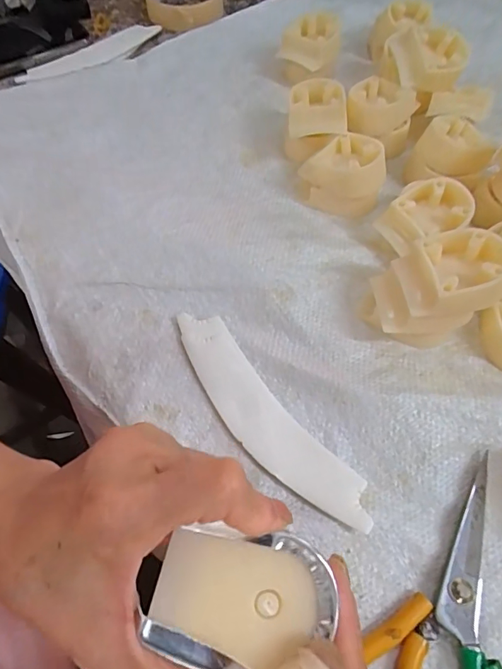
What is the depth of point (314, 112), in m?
0.347
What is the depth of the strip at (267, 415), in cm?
27.0
